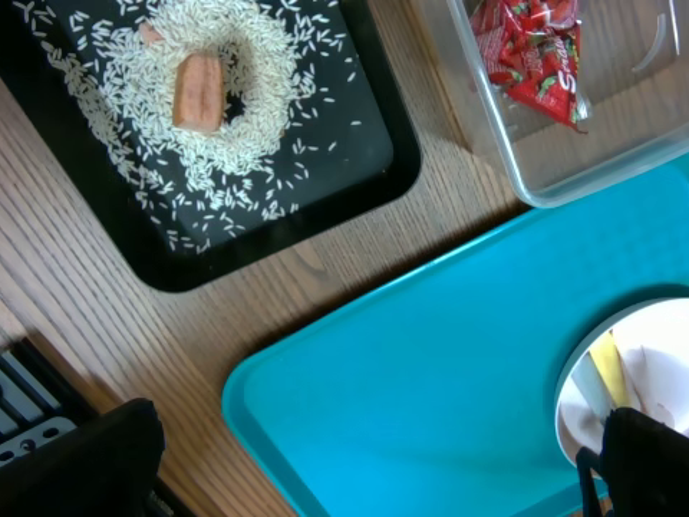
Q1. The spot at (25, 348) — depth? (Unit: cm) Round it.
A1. The depth of the spot at (25, 348) is 33 centimeters.

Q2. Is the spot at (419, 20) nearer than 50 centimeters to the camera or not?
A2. yes

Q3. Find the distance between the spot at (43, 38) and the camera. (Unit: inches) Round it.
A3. The spot at (43, 38) sits 11 inches from the camera.

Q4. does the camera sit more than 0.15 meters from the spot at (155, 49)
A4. yes

